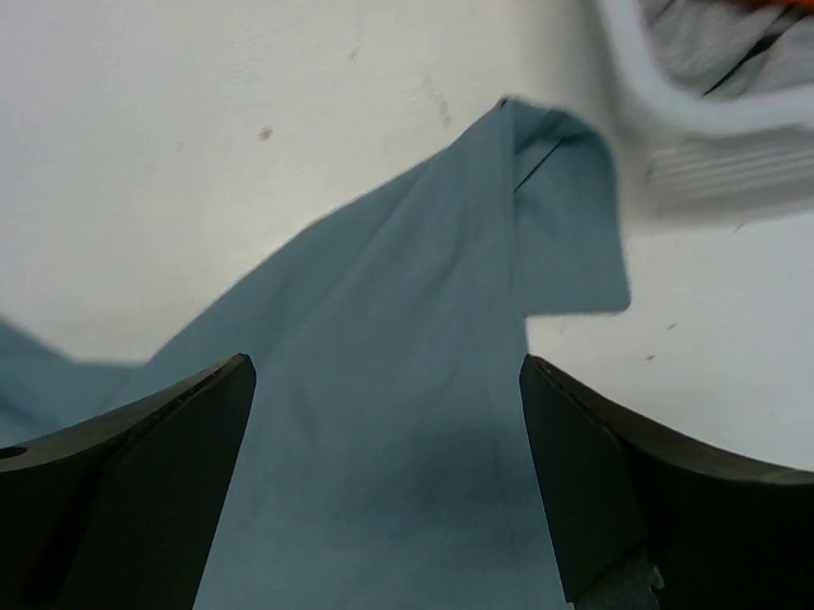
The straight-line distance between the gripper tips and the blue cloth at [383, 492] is 16.5 centimeters.
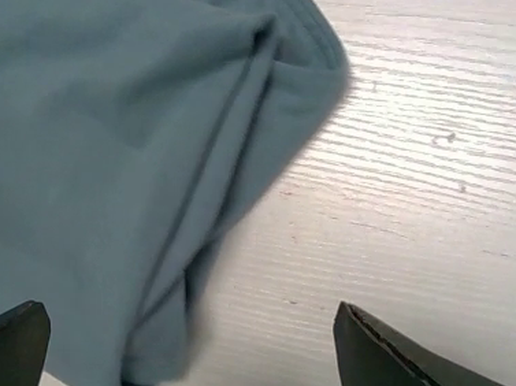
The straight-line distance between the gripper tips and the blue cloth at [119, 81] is 16.9 centimeters.
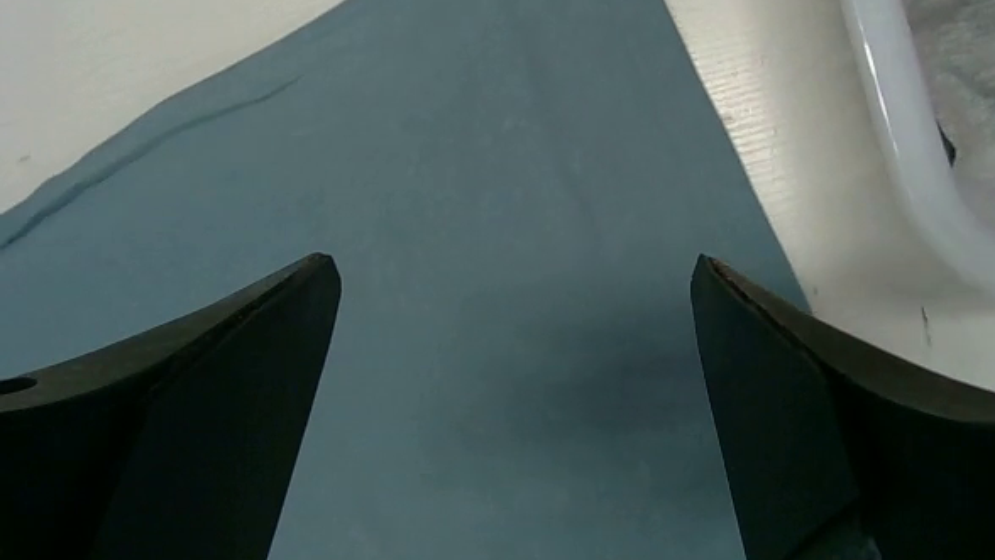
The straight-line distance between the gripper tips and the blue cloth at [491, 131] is 15.0 centimeters.
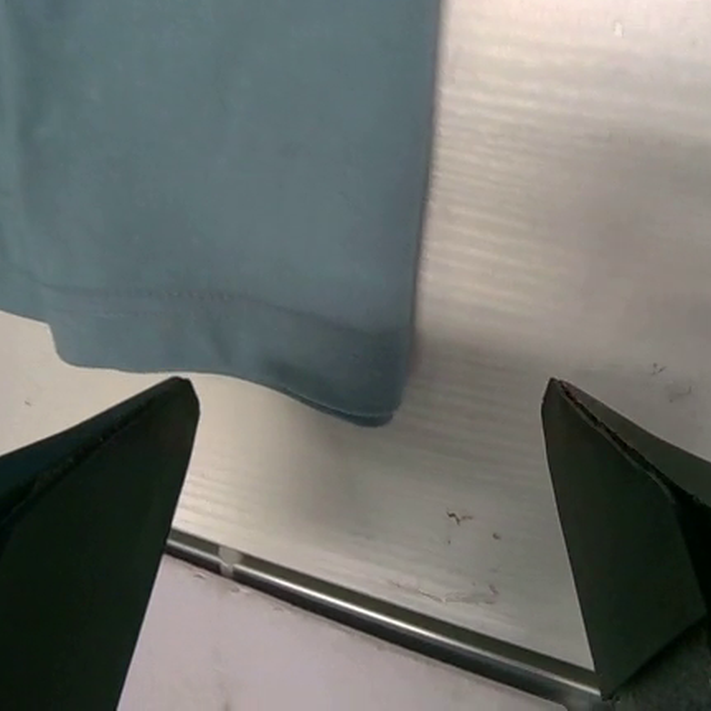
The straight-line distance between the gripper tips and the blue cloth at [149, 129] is 9.2 centimeters.
